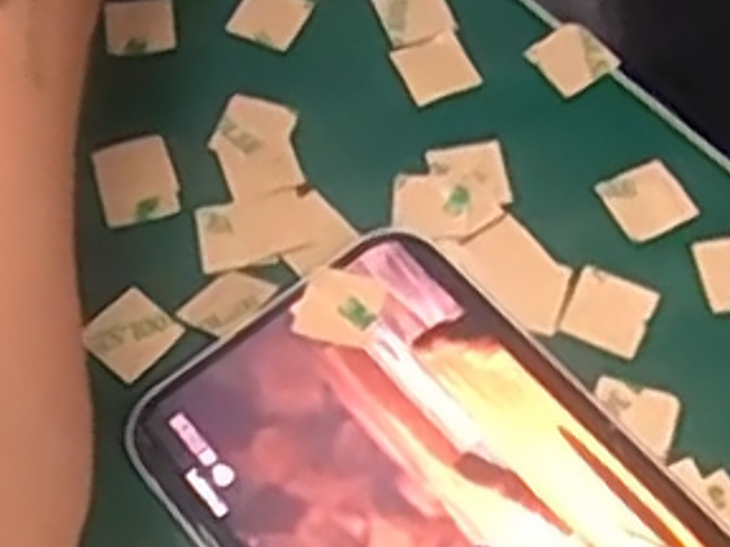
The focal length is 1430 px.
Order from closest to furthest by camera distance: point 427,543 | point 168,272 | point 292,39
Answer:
point 427,543, point 168,272, point 292,39

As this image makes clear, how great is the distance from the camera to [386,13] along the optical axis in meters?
0.315

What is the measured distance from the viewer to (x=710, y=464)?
0.262 meters

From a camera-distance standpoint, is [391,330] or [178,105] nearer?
[391,330]

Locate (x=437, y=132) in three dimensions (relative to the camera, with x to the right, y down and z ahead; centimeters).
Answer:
(1.5, -3.0, 29.9)

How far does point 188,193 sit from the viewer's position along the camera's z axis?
29.2cm

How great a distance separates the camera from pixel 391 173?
0.294 m

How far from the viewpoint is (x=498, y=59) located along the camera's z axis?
308 mm

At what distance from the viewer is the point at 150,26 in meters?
0.313

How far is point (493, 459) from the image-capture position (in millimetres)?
255

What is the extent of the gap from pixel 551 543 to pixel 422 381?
0.037 m

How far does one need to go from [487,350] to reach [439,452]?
0.071ft

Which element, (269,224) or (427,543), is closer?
(427,543)

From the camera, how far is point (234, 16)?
0.314m

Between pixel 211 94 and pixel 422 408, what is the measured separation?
0.289 feet

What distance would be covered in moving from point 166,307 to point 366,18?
83mm

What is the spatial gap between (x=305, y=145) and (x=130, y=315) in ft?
0.171

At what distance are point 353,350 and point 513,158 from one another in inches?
2.28

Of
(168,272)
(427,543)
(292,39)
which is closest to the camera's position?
(427,543)

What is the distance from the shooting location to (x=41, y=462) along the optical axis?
0.658 feet

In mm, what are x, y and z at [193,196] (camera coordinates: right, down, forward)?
(-35, -16, 291)

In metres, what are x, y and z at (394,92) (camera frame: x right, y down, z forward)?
(0.006, -0.039, 0.303)
